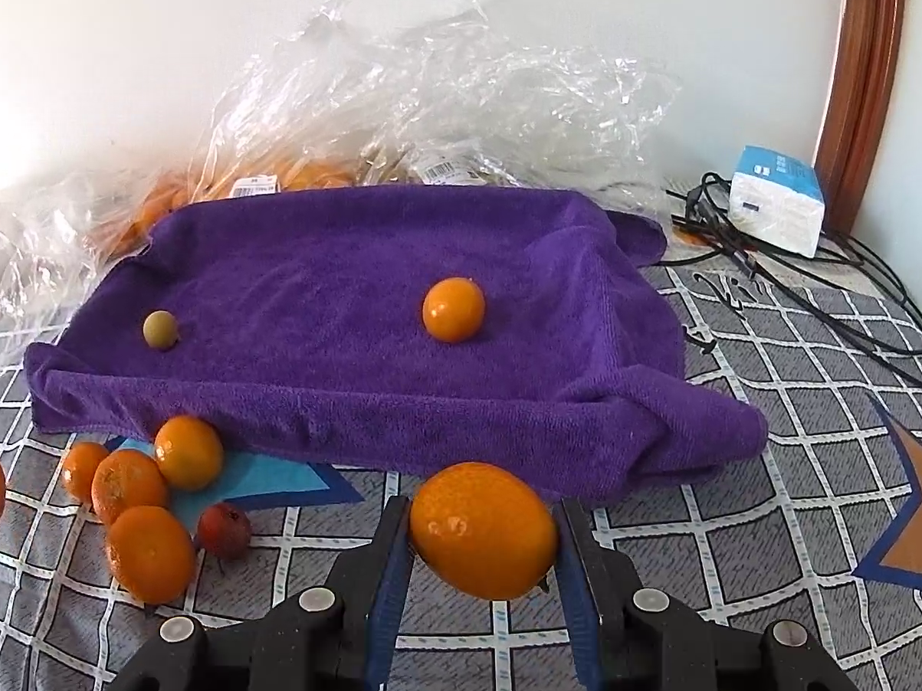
If someone said the small orange near (x=454, y=308) is to the right of the small red fruit near (x=224, y=530) in this photo, would they be right?
[a] yes
[b] no
[a] yes
Trimming the picture strip by strip from its bottom, does the small red fruit near (x=224, y=530) survive longer than the small orange near (x=454, y=308)?
[a] no
[b] yes
[a] no
Does the small red fruit near (x=224, y=530) fall short of being as close to the camera as the small green-yellow fruit near (x=159, y=329)?
[a] yes
[b] no
[b] no
